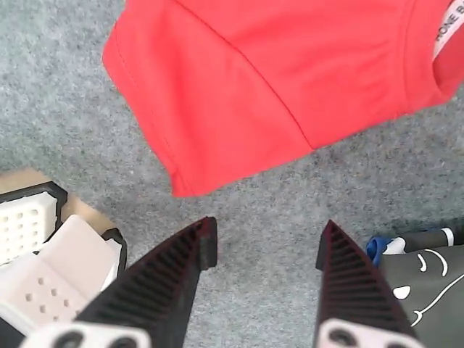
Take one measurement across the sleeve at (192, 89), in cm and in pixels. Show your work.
Real size ≈ 7.7 cm
Edges: (137, 120), (247, 60)
Size in pixels = sqrt((247 - 137)^2 + (120 - 60)^2) = 125 px
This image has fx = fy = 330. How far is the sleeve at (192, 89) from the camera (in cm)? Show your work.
Depth = focal length * real size / size in pixels = 330 * 7.7 / 125 = 20.3 cm
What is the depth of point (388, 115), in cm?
20.4
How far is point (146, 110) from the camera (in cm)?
20.2
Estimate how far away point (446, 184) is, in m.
0.23
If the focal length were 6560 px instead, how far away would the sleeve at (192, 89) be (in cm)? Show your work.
Depth = focal length * real size / size in pixels = 6560 * 7.7 / 125 = 404.1 cm
